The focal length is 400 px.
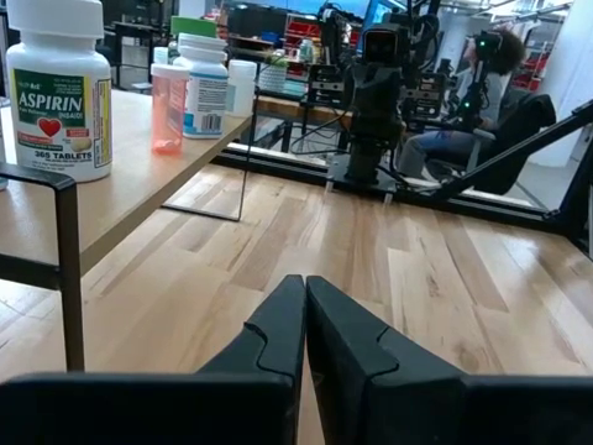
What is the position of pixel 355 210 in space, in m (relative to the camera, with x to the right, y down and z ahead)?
(0.099, -0.020, 0.690)

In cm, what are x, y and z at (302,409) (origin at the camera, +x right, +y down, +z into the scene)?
(0.4, 13.9, 29.5)

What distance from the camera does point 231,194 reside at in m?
0.663

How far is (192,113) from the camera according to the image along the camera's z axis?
34.4 cm

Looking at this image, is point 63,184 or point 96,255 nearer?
point 63,184

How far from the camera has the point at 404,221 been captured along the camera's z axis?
679mm

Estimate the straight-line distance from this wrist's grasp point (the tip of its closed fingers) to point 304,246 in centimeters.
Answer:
42.6

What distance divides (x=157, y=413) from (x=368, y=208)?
68.8 cm

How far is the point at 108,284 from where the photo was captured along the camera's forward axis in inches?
15.22

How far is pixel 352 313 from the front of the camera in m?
0.081

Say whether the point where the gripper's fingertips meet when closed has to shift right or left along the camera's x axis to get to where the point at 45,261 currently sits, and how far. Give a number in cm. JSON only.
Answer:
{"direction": "left", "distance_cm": 10.0}

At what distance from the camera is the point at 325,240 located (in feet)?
1.844

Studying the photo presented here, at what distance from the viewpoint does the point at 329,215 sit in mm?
646

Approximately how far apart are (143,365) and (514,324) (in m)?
0.386

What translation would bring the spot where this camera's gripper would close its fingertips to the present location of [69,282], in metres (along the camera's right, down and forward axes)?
(-0.092, 0.004, 0.041)

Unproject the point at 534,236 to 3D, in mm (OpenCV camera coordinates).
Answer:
(416, 25, 720)

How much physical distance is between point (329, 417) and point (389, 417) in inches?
1.26

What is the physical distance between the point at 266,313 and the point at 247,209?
0.545 meters

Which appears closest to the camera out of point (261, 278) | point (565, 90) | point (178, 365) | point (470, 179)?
point (178, 365)

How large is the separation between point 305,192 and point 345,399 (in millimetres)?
672

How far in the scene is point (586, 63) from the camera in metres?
3.435

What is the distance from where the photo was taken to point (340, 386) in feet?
0.238

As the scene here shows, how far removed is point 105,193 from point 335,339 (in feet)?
0.617

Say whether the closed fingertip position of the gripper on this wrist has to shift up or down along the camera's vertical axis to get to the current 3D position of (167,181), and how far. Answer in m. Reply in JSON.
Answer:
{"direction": "up", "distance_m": 0.046}

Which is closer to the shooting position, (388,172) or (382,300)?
(382,300)

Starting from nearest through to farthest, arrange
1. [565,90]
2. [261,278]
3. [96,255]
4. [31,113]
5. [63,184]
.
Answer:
[63,184]
[96,255]
[31,113]
[261,278]
[565,90]

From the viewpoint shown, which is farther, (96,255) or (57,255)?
(96,255)
